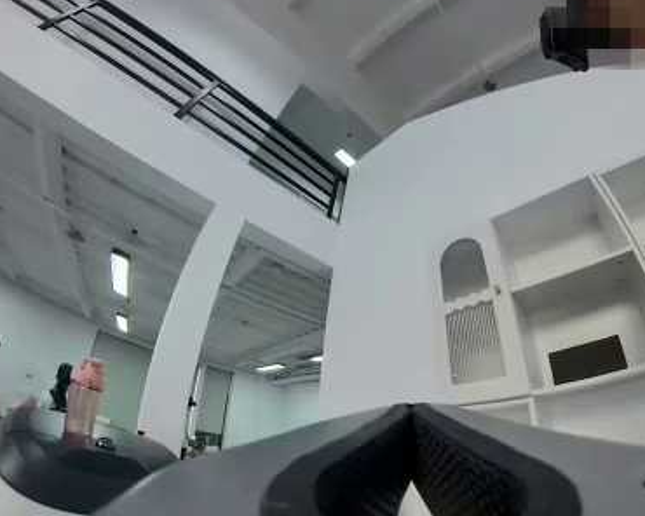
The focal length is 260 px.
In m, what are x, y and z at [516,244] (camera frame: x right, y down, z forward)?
(0.800, -0.068, 0.901)

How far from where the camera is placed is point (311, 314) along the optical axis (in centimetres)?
353.0

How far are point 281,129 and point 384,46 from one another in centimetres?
290.7

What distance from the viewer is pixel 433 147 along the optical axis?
1843 mm

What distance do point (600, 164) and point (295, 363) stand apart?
18.192ft

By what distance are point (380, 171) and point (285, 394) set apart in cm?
636.6

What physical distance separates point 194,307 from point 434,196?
1558 millimetres

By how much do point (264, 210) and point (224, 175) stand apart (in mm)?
365

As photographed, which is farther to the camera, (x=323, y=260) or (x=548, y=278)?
(x=323, y=260)

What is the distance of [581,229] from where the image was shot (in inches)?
28.00

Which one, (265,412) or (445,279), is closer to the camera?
(445,279)

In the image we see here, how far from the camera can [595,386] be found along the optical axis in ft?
1.611

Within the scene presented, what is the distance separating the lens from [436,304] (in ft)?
2.871

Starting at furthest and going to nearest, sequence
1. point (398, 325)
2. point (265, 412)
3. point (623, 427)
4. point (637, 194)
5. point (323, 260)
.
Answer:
point (265, 412) > point (323, 260) > point (398, 325) > point (637, 194) > point (623, 427)

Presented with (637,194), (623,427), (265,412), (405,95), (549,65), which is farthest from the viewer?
(265,412)

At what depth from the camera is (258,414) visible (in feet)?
21.235

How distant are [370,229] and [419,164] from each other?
24.94 inches

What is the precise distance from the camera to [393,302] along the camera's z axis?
4.744 ft

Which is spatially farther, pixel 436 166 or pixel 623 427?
pixel 436 166

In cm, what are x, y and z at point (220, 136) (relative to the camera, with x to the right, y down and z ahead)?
(-88.7, -100.2, 218.8)

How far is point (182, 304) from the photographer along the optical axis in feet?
4.567

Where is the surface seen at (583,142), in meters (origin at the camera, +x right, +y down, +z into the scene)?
(1.238, -0.633, 0.843)

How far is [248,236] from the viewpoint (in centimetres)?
196.8
